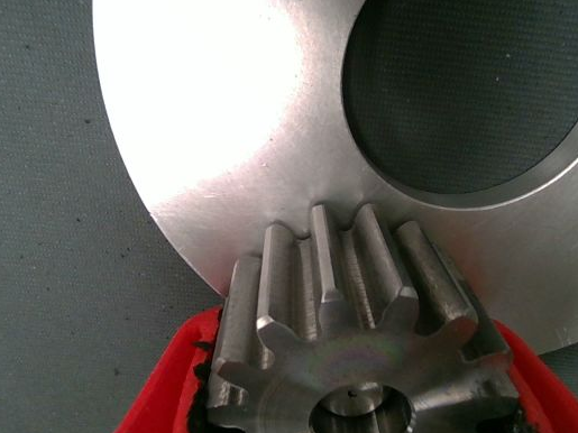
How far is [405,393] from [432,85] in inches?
2.27

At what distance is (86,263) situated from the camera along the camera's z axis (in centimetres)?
10.6

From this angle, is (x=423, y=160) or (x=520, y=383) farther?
(x=423, y=160)

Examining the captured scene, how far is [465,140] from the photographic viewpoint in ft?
0.296

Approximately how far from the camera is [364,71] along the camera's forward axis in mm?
85

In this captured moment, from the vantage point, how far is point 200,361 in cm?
7.6

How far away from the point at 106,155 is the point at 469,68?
0.077 m

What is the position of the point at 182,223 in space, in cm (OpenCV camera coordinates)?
(-2.2, 0.1, 9.1)

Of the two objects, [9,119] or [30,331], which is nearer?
[9,119]

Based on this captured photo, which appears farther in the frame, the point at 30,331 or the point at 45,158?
the point at 30,331

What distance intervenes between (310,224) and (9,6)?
0.070 metres

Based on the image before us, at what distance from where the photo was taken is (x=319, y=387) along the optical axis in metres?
0.067

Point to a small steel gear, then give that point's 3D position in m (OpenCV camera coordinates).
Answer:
(361, 335), at (0.011, 0.018, 0.064)

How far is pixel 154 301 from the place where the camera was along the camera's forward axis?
11.1 cm

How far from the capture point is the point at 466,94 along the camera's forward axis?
0.285ft

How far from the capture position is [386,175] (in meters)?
0.091

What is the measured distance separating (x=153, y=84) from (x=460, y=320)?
6.5 cm

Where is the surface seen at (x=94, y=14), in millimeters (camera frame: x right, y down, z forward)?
(-33, -35, 75)
